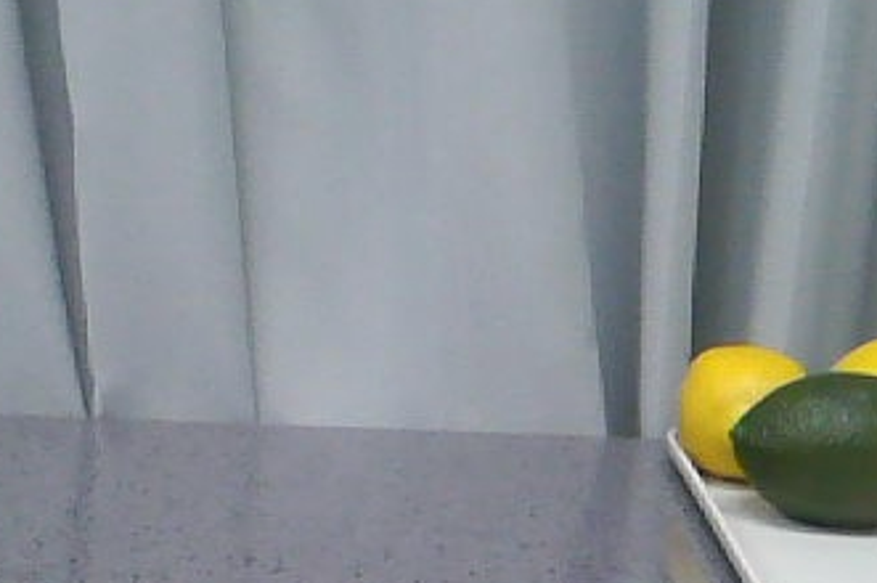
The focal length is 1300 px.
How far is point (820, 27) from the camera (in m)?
0.663
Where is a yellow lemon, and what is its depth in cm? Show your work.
Position in the image: (729, 377)
Edges: (694, 460), (759, 348)
Size in the image = sqrt((759 - 694)**2 + (460 - 348)**2) = 129 px
True size ~ 6.2 cm
Distance from the camera = focal length * true size / size in the image = 1300 * 6.2 / 129 = 62.5 cm
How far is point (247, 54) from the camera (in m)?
0.656
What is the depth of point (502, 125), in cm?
66.2
